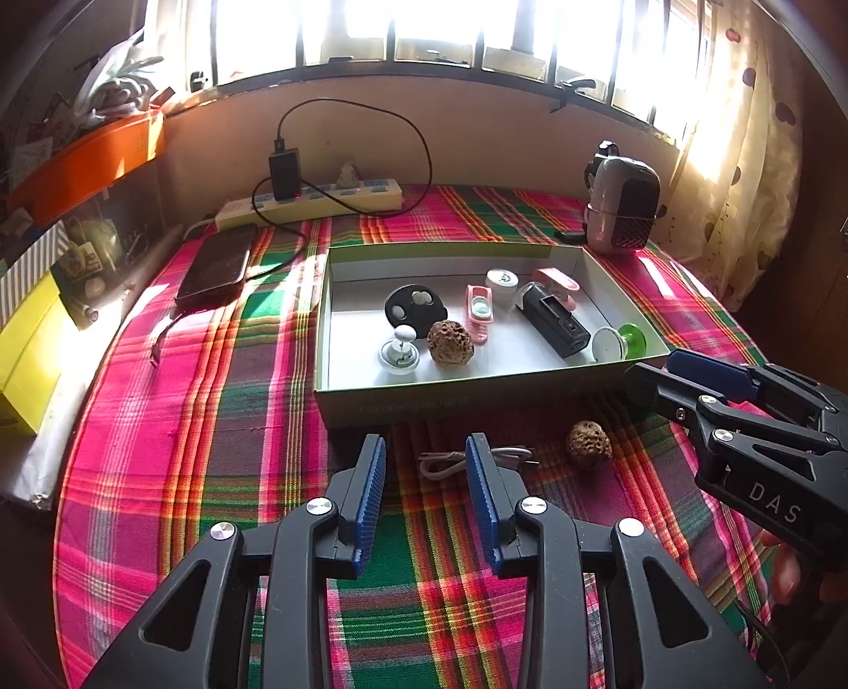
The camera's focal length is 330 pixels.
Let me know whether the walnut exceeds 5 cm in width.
No.
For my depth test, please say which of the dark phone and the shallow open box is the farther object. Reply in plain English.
The dark phone lies farther out.
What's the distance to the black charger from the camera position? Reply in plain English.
Estimated at 34.7 cm.
